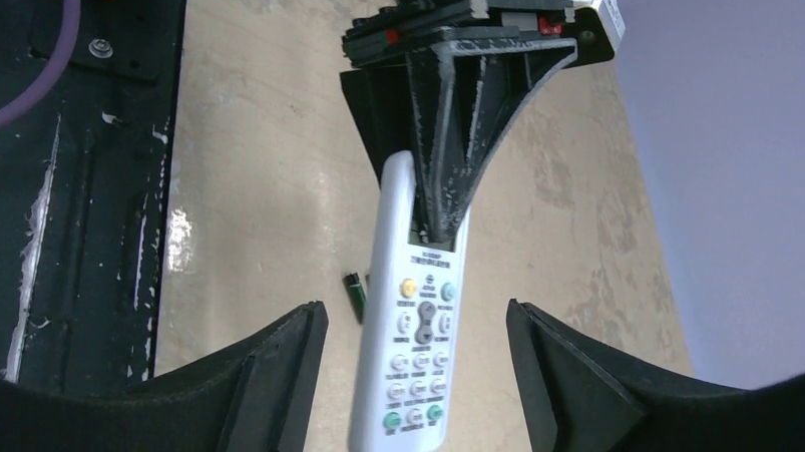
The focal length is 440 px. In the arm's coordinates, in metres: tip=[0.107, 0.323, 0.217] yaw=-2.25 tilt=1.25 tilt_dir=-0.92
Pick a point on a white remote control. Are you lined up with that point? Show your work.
White remote control: at (403, 382)
Going straight down, the gripper lands at: (367, 307)
Gap right in the picture ≈ 0.020 m
Gap up in the picture ≈ -0.028 m
Picture right, in the arm's axes = (cos(yaw), sin(yaw)) = (cos(-2.25), sin(-2.25)) = (-0.628, -0.778)
Picture up, in the arm's axes = (-sin(yaw), cos(yaw)) = (0.778, -0.628)
Move = gap right × picture right + gap up × picture up = 0.020 × (-0.628, -0.778) + (-0.028) × (0.778, -0.628) = (-0.034, 0.002) m
New position = tip + move = (0.107, 0.323) + (-0.034, 0.002) = (0.073, 0.325) m
Distance to move = √((-0.034)² + 0.002²) = 0.034 m
Lined up (within 0.02 m)? 0.034 ≥ 0.02, so no
